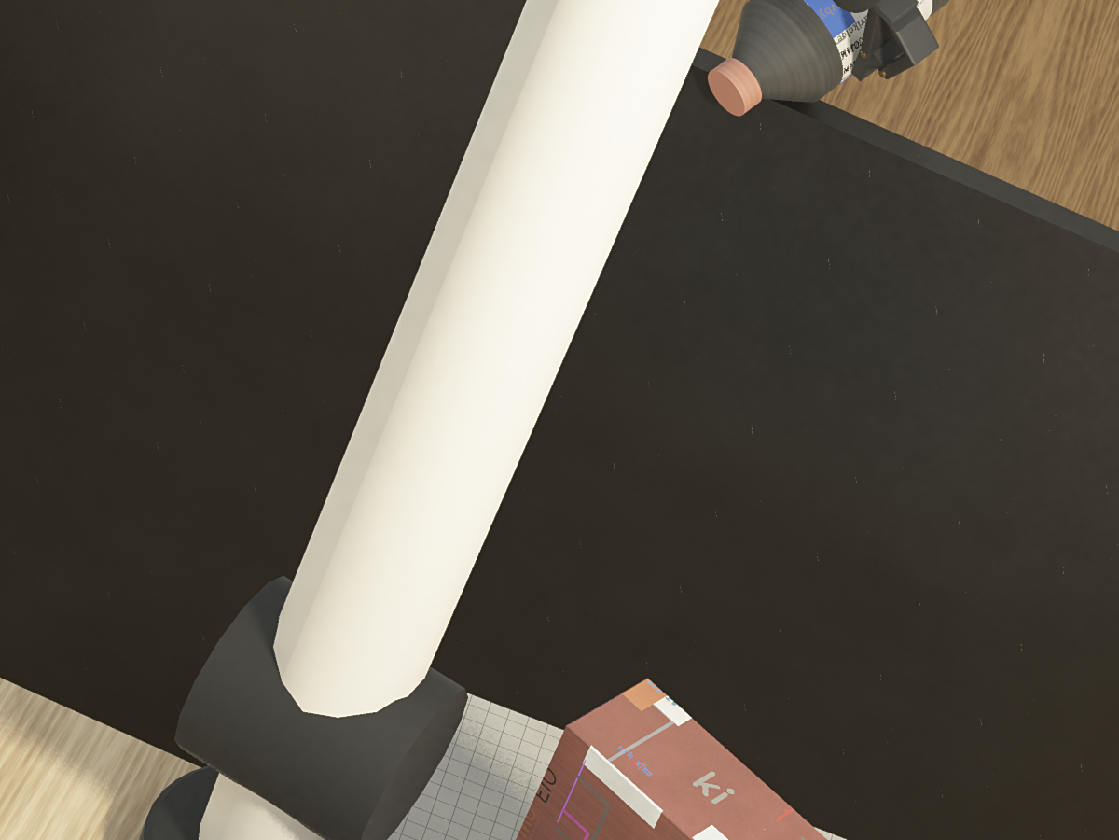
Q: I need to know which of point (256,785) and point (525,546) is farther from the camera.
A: point (525,546)
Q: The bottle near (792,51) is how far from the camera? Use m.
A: 2.23
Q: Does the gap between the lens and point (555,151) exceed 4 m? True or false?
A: false
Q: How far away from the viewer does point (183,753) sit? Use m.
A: 2.69
